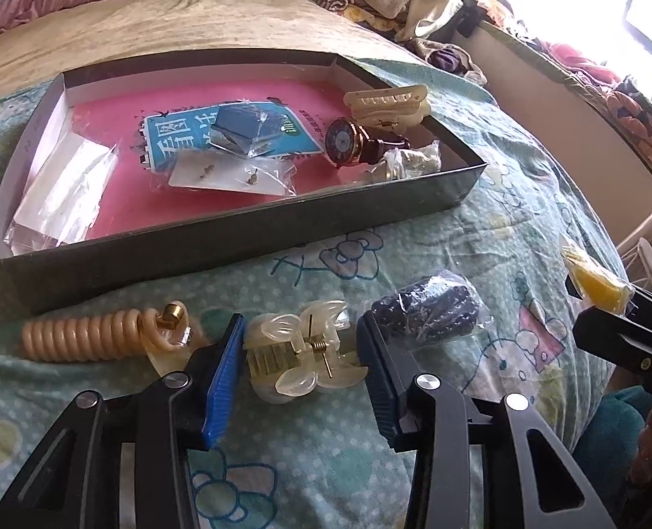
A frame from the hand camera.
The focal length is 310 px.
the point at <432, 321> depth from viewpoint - 135 millimeters
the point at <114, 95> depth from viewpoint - 200 millimeters
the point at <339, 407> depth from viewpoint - 119 millimeters
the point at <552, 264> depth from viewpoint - 221 millimeters
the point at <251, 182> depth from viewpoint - 159 millimeters
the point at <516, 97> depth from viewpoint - 1275 millimeters
